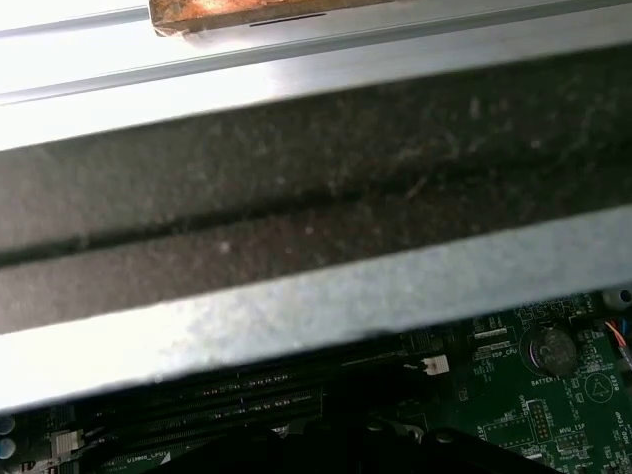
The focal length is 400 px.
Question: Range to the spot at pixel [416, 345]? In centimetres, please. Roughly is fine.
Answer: 17

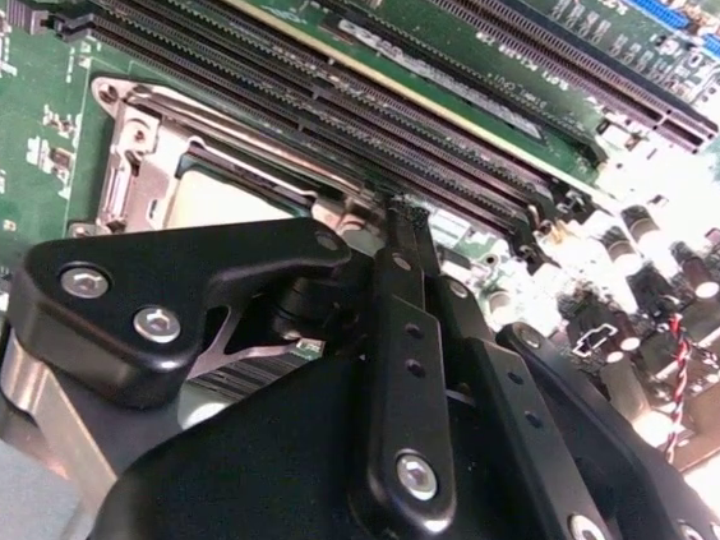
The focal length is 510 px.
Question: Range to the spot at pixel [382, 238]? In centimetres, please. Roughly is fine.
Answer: 14

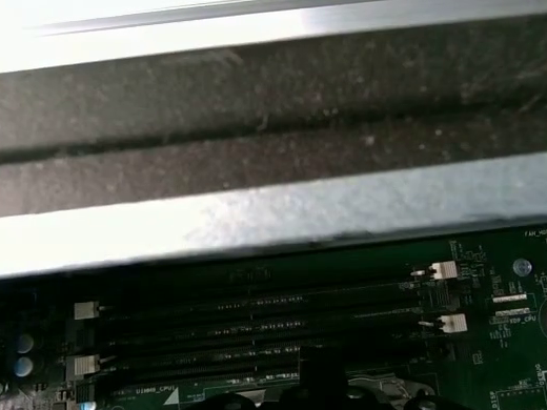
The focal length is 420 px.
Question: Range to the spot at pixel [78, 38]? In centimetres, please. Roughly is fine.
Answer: 23

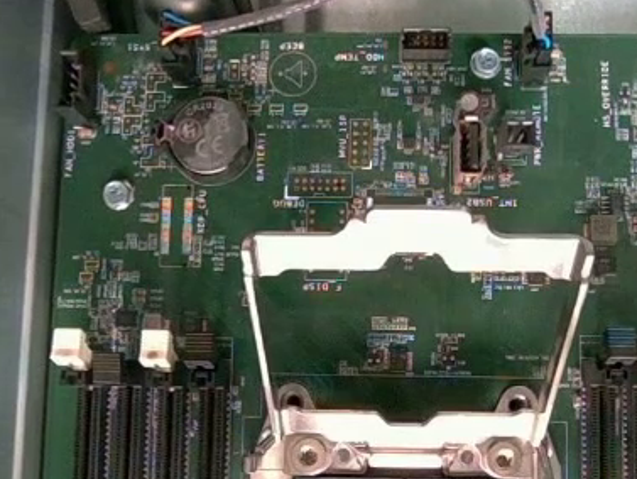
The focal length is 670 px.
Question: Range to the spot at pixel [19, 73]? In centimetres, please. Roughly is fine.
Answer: 17

